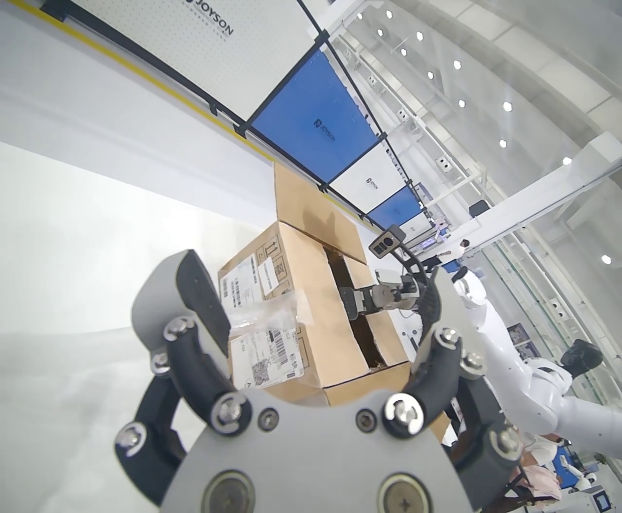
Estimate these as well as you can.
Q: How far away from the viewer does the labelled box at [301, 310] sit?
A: 0.28 m
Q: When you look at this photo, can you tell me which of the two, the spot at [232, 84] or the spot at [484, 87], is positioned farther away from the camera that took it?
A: The spot at [484, 87]
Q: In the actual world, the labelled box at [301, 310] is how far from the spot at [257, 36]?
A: 2.27 m
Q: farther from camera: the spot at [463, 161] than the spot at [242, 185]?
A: Yep
